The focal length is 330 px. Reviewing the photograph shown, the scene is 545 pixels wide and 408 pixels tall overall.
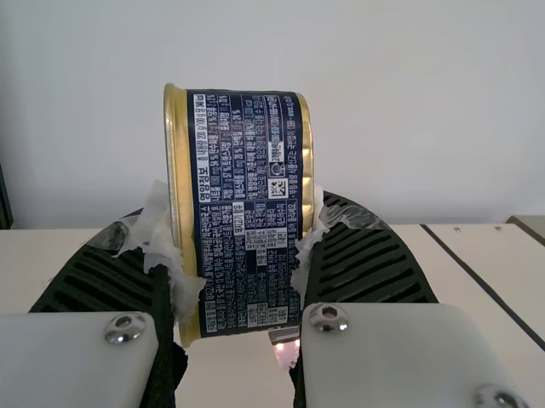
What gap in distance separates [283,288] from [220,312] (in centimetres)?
2.2

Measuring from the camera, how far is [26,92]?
431 millimetres

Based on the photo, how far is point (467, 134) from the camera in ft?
2.039

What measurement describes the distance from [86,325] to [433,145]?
2.173 feet

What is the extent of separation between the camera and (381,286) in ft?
0.280

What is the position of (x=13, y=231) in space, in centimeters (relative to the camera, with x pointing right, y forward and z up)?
(-34.6, 43.8, -4.4)

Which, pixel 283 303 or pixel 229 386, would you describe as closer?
pixel 283 303

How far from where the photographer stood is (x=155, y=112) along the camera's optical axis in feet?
1.550

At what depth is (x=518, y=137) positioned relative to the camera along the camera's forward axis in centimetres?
64.9

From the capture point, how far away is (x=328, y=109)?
53.3cm

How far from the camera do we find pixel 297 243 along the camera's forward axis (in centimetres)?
11.1

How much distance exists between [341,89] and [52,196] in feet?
1.582

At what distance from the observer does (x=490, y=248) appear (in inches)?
27.42

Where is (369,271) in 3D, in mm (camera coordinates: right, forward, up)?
(26, 90, -20)

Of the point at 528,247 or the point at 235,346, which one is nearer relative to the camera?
the point at 235,346

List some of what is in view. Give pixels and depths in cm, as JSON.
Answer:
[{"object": "can", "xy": [248, 187], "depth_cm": 10.5}]

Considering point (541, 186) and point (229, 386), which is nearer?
point (229, 386)

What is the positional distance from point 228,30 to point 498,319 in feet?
1.981
